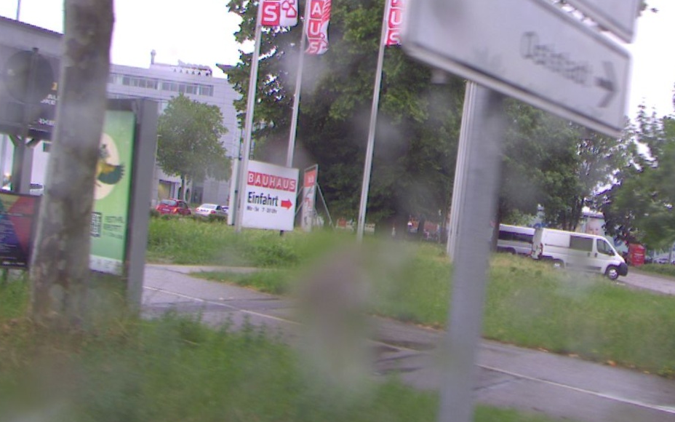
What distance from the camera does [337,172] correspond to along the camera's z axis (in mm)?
46861

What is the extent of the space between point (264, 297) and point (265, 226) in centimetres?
1109

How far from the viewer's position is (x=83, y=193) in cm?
586

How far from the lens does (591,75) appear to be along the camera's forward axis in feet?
12.2

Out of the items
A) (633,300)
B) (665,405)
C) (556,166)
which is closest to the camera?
(665,405)

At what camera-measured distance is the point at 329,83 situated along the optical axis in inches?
1809

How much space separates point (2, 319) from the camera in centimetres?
576

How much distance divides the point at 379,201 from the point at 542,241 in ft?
40.2

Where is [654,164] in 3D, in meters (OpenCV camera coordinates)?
(4.58, -0.67, 9.81)

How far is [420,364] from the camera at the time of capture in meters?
7.62

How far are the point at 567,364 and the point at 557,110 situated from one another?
18.7ft

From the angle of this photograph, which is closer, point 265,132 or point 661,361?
point 661,361

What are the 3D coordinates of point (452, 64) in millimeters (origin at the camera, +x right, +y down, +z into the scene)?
(467, -567, 2891)

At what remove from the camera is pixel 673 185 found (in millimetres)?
8300

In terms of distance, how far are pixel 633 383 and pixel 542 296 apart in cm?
690

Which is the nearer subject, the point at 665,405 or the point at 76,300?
the point at 76,300

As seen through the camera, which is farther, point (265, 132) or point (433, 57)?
point (265, 132)

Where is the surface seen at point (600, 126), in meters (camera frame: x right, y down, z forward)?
(1.44, -0.46, 3.81)

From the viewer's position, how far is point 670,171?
865 cm

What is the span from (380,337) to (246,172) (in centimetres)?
1285

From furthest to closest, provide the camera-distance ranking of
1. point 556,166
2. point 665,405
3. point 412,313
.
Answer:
point 556,166, point 412,313, point 665,405

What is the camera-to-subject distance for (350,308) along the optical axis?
11.8m

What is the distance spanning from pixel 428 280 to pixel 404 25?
40.3 ft
